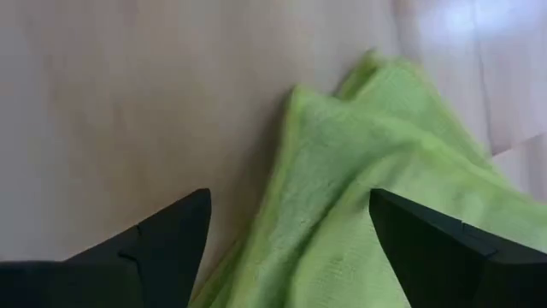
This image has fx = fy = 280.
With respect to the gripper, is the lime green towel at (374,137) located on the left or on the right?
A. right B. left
A
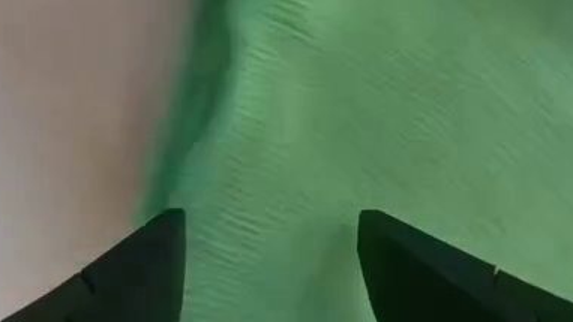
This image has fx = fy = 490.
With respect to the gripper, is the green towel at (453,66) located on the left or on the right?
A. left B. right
B
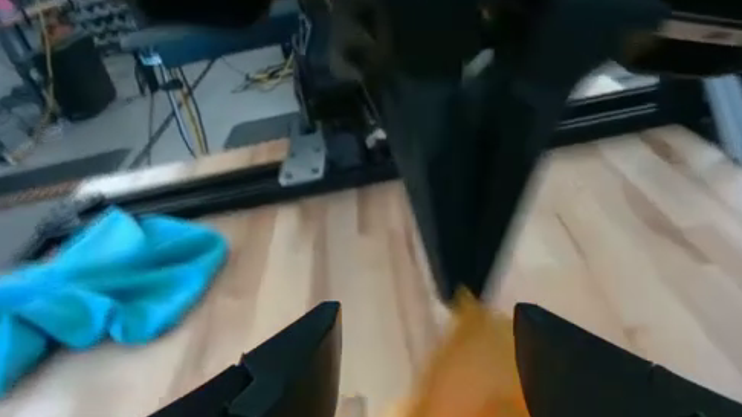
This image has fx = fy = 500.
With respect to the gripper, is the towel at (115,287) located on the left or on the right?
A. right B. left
B
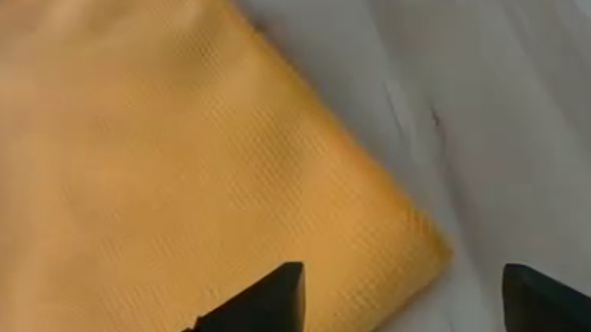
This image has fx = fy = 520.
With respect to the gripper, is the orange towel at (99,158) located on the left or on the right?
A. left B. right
A
